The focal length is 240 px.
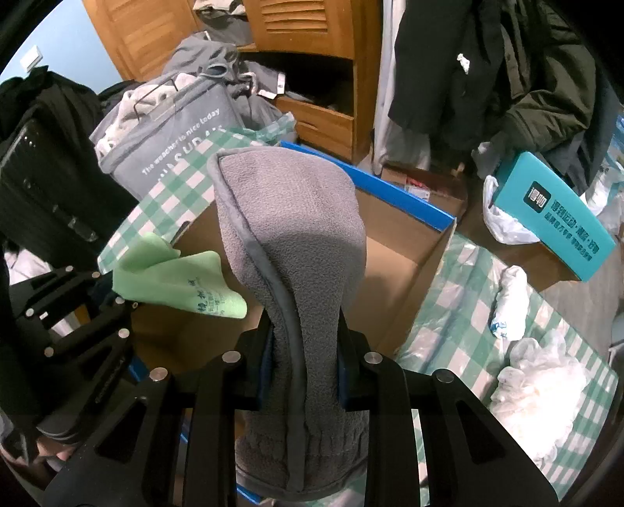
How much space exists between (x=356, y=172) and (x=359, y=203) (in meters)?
0.047

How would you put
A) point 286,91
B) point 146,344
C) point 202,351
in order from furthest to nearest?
point 286,91 → point 202,351 → point 146,344

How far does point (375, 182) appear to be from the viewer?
23.2 cm

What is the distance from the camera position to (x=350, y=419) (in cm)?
8.3

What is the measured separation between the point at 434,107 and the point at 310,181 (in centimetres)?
45.3

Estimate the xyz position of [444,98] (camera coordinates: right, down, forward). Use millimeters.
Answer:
(291, -314, 353)

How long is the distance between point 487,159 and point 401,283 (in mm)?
419

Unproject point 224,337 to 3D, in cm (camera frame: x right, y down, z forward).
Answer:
(-9.9, 10.8, 28.3)

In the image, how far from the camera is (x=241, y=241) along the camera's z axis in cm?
9.8

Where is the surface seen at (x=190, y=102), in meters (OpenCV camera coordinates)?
(-0.248, -0.332, 0.415)

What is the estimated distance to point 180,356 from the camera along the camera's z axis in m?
0.276

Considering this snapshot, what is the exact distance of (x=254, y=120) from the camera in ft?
2.419

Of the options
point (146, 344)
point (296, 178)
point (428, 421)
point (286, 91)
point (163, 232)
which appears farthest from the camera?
point (286, 91)

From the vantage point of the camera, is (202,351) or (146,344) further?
(202,351)

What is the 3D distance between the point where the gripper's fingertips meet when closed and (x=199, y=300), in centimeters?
7.4

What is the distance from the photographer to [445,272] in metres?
0.276

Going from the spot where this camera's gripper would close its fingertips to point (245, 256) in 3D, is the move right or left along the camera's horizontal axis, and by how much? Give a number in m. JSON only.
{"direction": "left", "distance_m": 0.025}

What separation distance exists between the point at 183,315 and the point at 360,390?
286 mm

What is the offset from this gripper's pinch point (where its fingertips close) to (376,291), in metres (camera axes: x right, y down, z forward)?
(0.092, 0.012, 0.159)

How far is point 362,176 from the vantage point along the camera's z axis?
9.37 inches

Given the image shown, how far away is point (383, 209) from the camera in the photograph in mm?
256

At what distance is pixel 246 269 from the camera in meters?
0.099

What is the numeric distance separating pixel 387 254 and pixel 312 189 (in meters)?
0.225

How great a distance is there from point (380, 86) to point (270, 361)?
64.7cm

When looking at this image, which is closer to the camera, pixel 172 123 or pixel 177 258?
pixel 177 258

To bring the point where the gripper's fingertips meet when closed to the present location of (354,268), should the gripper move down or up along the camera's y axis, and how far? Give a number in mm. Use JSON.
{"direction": "up", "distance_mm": 29}

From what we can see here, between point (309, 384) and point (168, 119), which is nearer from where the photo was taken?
point (309, 384)
